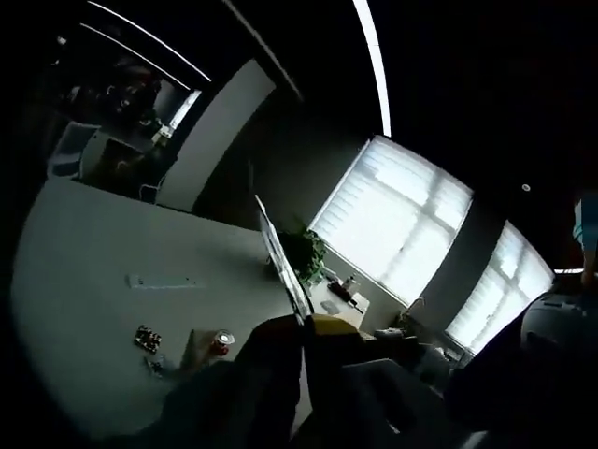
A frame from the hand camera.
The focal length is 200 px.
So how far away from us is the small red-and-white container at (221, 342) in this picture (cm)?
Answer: 31.6
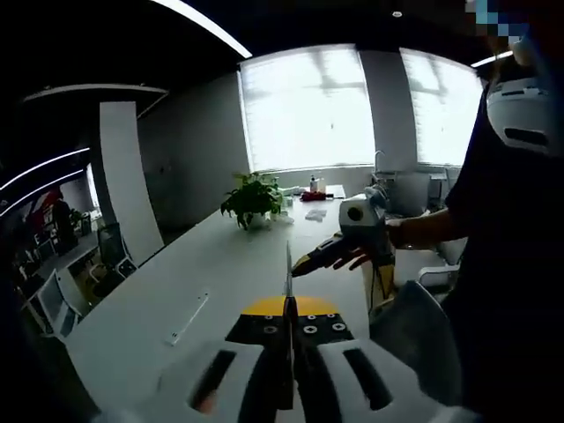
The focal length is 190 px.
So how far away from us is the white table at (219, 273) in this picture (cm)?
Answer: 76.5
